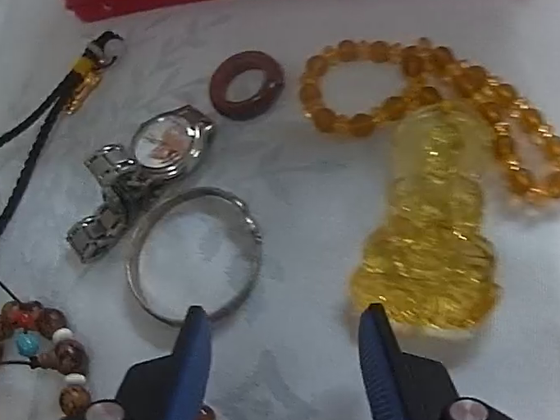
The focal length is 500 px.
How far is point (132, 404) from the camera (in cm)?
8.0
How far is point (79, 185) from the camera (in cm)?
20.0
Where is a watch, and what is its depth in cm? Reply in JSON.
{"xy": [168, 146], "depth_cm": 18.3}
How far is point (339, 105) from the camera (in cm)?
17.7
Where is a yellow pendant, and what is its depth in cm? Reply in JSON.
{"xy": [428, 265], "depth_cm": 14.0}
